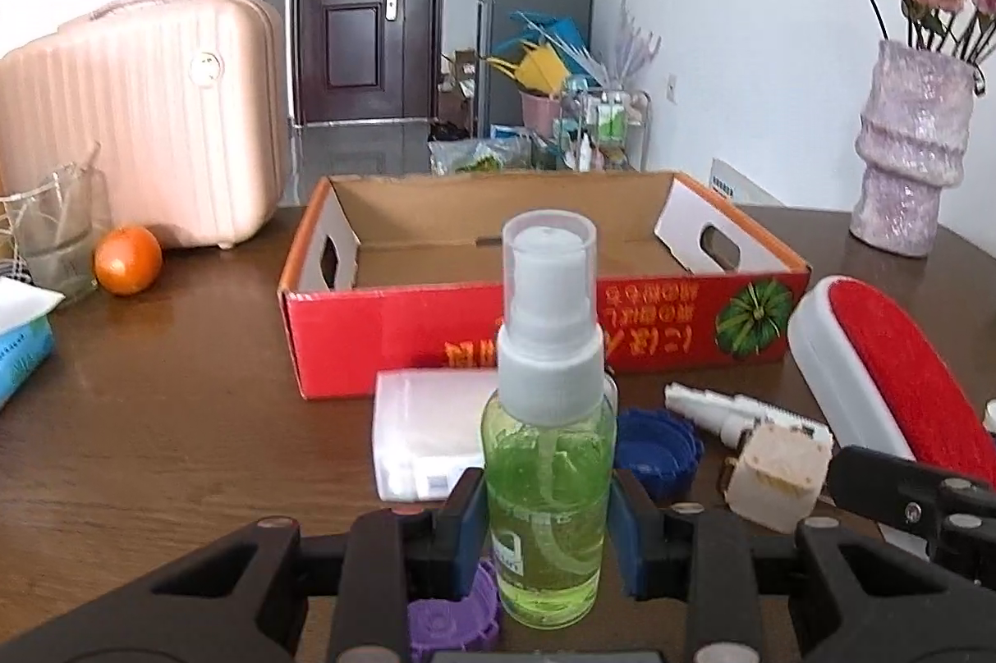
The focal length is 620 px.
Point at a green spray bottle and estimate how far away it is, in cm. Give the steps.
Position in the image: (551, 421)
Endpoints: (482, 420), (615, 420)
Span in pixels = 615 - 482 = 133 px
Real span ≈ 2.8 cm
Depth = focal length × real span / span in pixels = 620 × 2.8 / 133 = 13.1 cm
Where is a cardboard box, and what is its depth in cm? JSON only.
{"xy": [665, 294], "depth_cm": 35.9}
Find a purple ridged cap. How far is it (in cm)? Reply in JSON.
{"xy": [464, 624], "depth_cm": 21.0}
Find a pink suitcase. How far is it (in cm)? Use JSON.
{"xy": [167, 80], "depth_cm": 42.0}
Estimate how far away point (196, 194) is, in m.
0.480
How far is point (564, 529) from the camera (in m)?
0.133
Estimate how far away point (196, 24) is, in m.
0.404
